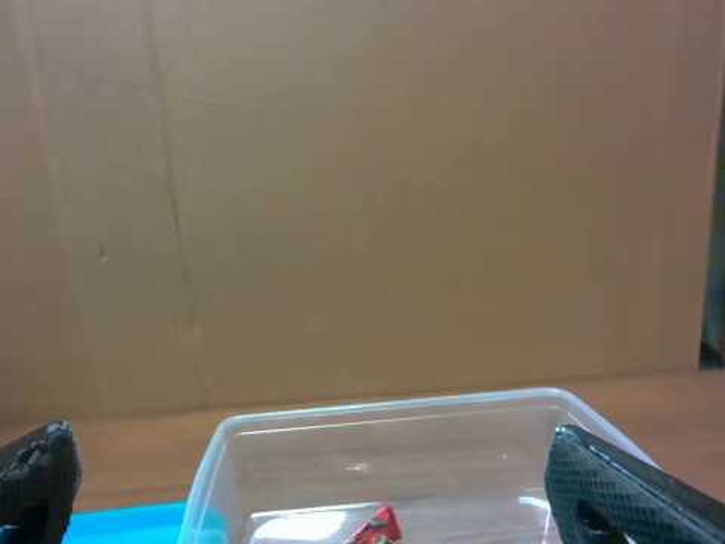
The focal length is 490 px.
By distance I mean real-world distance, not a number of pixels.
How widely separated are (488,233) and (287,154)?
0.27 m

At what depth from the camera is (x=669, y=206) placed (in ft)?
2.12

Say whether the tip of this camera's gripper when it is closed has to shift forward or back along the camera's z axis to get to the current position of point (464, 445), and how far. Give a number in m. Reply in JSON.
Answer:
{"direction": "forward", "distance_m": 0.363}

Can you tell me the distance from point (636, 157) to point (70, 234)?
70.2cm

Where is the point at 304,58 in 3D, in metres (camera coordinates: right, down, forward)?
(-0.068, -0.245, 0.554)

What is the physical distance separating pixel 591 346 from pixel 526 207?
0.702 ft

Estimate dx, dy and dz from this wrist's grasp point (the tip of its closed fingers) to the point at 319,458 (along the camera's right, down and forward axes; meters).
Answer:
(-0.030, 0.136, 0.351)

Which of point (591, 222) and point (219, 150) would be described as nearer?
point (219, 150)

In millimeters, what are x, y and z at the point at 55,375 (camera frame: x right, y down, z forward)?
(-417, 141, 622)

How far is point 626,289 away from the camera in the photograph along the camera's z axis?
66.9 centimetres

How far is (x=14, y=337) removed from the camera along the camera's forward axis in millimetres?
602

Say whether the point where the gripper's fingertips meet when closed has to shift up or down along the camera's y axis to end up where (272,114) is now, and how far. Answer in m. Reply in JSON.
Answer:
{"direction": "up", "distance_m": 0.220}

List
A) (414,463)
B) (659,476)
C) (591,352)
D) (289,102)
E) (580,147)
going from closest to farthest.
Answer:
1. (659,476)
2. (414,463)
3. (289,102)
4. (580,147)
5. (591,352)

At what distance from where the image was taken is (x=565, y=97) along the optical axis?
1.961ft

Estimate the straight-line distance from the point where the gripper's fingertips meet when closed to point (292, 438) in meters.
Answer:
0.37

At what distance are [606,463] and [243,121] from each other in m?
0.56

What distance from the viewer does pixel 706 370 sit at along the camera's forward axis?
0.70 m

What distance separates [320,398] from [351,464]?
222 mm

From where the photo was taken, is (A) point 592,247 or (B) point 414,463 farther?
(A) point 592,247

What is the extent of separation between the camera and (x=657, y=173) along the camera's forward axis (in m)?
0.63

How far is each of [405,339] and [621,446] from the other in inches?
12.22

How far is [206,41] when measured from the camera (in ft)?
1.77

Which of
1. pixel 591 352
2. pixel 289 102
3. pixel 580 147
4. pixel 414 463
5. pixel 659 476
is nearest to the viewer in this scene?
pixel 659 476

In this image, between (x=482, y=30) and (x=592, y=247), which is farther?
(x=592, y=247)

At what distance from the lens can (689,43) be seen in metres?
0.60

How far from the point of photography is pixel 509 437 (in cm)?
46.0

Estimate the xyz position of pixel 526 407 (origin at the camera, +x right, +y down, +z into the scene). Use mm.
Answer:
(145, 121, 455)
